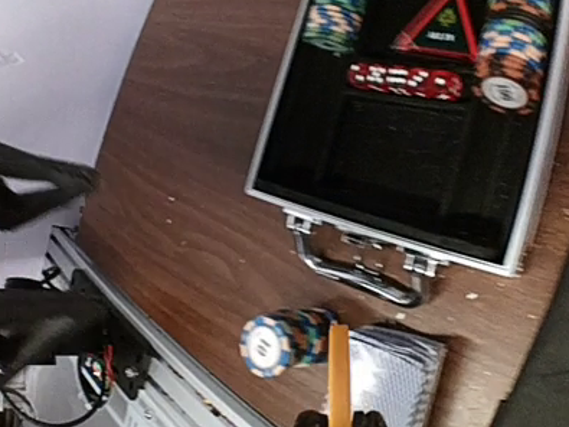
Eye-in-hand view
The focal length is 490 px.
- the brown wooden bench near <199, 202> range from camera (m): 0.46
- greater camera distance (the flat orange round disc near <337, 381>, the surface at <327, 173>): surface at <327, 173>
- shallower of the surface at <102, 36> and the surface at <258, 225>: surface at <258, 225>
- the surface at <140, 235> depth (m): 0.52
- measured depth of the surface at <535, 94> (m): 0.24
- the surface at <54, 95> depth (m): 0.59
